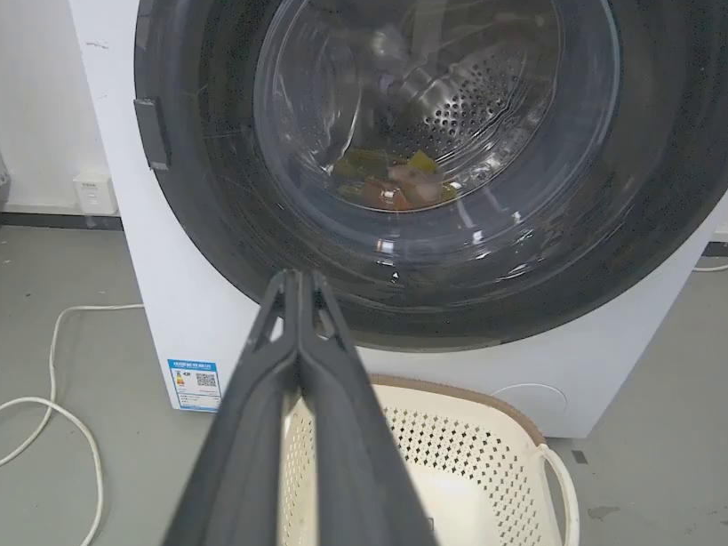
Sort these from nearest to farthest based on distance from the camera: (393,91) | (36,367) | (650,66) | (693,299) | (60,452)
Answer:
(650,66), (393,91), (60,452), (36,367), (693,299)

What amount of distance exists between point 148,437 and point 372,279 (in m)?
0.45

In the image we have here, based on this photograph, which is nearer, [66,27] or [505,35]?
[505,35]

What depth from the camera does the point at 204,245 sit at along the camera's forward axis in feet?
1.40

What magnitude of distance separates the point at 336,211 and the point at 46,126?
34.76 inches

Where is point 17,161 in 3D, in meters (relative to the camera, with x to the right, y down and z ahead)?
(-0.867, -0.279, 0.961)

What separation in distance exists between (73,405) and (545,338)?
0.72 m

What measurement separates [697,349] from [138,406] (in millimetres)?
1018

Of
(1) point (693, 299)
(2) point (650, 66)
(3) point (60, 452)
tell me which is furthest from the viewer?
(1) point (693, 299)

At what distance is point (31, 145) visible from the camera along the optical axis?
3.078 ft

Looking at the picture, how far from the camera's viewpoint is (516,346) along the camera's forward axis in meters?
0.56

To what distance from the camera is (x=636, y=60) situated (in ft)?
1.15

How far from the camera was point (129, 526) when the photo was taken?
532 mm

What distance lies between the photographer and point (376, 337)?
1.612 feet

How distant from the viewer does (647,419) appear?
2.474 feet

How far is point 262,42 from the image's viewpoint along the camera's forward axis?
0.36 metres

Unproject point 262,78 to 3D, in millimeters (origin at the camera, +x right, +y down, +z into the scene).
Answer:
(-92, -177, 381)

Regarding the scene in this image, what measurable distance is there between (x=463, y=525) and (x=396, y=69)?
550 millimetres

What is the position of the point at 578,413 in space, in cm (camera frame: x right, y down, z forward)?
(28.9, 19.1, 63.7)

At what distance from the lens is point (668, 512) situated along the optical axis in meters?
0.64

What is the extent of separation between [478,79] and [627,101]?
0.393ft

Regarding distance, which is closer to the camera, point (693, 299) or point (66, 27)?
point (66, 27)

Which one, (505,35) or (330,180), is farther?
(330,180)
